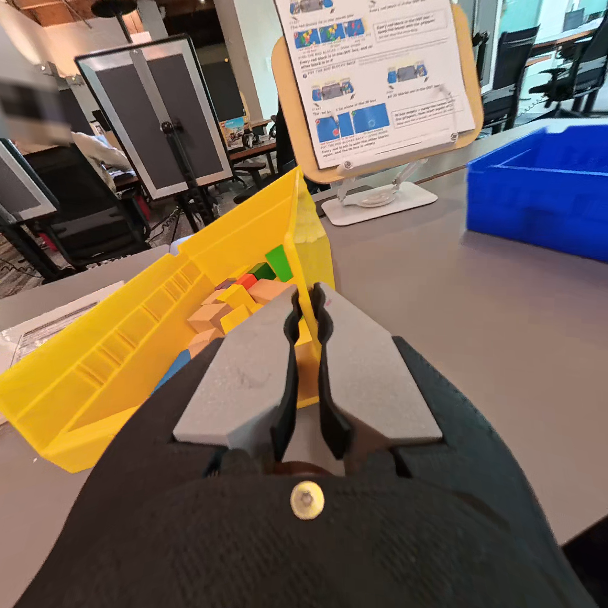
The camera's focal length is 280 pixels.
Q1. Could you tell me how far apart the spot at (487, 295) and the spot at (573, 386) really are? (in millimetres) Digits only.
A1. 130

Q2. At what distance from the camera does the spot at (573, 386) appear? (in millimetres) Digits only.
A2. 223

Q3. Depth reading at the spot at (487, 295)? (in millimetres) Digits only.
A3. 326

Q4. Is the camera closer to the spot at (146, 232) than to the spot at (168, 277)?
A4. no

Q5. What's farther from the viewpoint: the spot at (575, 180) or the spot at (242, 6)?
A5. spot at (242, 6)

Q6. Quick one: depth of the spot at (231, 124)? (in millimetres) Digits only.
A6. 2464

